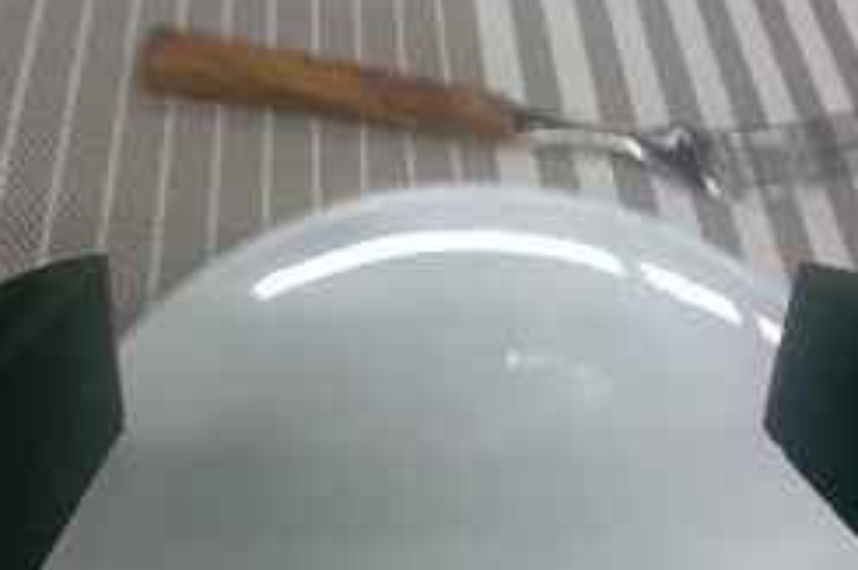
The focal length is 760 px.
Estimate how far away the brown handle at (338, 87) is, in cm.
19.9
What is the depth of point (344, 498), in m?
0.160
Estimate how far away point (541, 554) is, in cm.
16.2
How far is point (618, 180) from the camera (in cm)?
21.5
